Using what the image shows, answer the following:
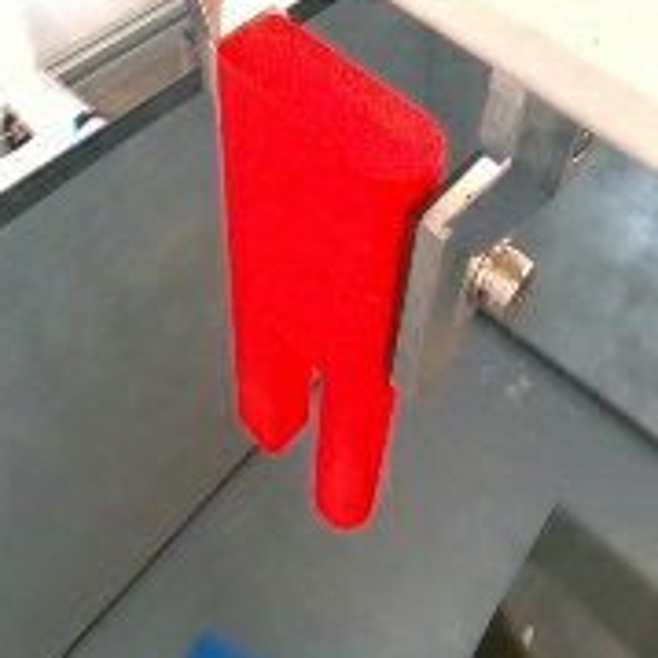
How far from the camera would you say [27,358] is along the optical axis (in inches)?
14.89

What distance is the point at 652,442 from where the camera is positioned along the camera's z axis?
50.2cm

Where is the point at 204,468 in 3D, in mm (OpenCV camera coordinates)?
(-100, 84, 450)

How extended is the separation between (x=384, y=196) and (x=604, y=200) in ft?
1.566

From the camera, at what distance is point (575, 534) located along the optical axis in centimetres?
42.0

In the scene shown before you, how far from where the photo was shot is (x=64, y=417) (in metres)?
0.390

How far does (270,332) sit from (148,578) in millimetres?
317

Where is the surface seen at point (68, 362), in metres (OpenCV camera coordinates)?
(-0.184, 0.017, 0.394)

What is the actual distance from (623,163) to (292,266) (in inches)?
18.68

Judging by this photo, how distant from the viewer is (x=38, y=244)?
388 millimetres

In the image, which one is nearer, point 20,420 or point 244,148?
point 244,148

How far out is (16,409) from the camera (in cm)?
37.2

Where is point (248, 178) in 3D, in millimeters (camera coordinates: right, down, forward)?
(-19, -27, 138)

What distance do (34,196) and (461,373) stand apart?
0.370 m

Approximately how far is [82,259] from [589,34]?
15.47 inches

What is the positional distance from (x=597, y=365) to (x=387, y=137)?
464mm

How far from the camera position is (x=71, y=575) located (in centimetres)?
38.6

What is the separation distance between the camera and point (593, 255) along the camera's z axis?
0.527m

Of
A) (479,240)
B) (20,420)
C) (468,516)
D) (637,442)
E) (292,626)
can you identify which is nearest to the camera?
(479,240)

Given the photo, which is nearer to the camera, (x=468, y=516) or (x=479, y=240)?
(x=479, y=240)

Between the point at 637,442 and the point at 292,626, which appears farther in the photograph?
the point at 637,442

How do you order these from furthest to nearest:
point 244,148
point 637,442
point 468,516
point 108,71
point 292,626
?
point 108,71 > point 637,442 > point 468,516 > point 292,626 > point 244,148

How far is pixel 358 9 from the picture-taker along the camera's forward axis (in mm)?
568
